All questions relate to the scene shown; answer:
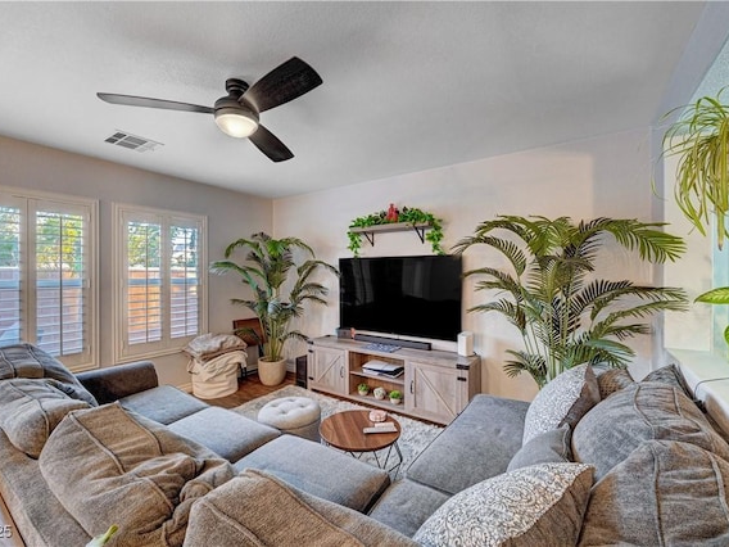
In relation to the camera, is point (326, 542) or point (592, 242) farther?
point (592, 242)

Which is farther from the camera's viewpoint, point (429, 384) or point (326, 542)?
point (429, 384)

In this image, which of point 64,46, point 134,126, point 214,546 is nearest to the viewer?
point 214,546

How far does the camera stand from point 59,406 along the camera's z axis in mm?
1101

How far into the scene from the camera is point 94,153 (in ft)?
9.45

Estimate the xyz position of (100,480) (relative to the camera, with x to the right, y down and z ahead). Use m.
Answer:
(-0.70, 0.55, 0.82)

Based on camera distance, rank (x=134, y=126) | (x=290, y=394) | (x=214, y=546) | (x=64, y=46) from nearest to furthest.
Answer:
(x=214, y=546) → (x=64, y=46) → (x=134, y=126) → (x=290, y=394)

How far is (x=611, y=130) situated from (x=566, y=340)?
67.0 inches

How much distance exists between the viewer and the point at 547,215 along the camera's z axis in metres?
2.96

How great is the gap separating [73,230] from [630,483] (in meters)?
4.06

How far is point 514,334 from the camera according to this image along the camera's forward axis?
10.1 feet

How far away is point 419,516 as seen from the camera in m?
1.25

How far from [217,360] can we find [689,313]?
3980 mm

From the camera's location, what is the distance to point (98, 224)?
3032 mm

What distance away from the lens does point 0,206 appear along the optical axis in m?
2.49

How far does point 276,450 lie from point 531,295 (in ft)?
6.90

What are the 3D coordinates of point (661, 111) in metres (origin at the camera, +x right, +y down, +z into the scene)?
(1.96, -1.08, 2.23)

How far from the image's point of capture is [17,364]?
1.68 m

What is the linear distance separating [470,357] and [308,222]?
2685 mm

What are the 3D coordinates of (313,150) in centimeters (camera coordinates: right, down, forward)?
(-47, -112, 292)

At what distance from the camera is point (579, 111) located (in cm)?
232

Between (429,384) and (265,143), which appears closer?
(265,143)

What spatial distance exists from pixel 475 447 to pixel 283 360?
2888mm
